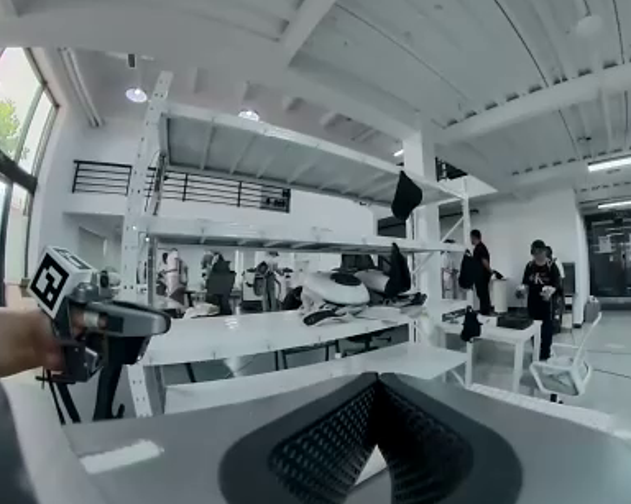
1. How far is pixel (313,163) from where the picture was taken? Roughly is fine.
4 feet, roughly.
2. Depth reading at pixel (549,240)? Roughly is fine.
I'd estimate 10 feet.
3. I need the actual distance from pixel (316,166) to pixel (549,240), not the on-screen one. Roughly is fine.
About 15 feet.
